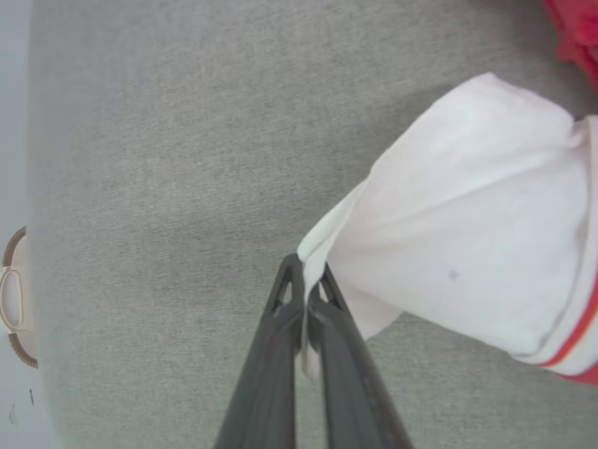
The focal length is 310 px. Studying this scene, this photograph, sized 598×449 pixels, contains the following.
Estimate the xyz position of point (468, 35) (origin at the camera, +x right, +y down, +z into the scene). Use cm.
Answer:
(8.0, -8.8, 13.7)

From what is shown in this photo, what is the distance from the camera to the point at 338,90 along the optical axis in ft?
0.512

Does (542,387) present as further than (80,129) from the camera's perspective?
No

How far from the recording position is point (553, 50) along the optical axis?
12.5 centimetres

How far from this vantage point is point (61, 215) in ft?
0.759

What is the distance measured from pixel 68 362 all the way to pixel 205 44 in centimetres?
24.3

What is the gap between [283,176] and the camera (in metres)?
0.165

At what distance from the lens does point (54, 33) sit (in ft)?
0.833

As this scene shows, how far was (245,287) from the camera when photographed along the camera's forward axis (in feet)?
0.566

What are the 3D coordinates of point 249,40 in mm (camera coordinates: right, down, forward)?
(-29, -108, 177)

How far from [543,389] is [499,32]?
16.3 cm

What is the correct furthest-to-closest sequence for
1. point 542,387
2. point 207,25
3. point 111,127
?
point 111,127 > point 207,25 > point 542,387

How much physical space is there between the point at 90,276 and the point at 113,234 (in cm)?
3.7

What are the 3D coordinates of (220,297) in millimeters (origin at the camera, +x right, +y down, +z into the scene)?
(-45, 42, 178)

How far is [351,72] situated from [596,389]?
7.28 inches

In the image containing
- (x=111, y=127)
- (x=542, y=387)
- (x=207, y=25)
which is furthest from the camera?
(x=111, y=127)

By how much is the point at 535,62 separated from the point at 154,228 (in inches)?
8.65

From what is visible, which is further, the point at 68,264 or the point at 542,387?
the point at 68,264

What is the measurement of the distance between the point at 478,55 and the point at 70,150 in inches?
10.82

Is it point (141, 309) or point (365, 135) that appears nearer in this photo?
point (365, 135)

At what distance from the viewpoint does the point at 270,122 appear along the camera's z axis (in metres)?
0.169

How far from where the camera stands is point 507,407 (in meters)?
0.138

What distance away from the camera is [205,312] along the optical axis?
0.181 m
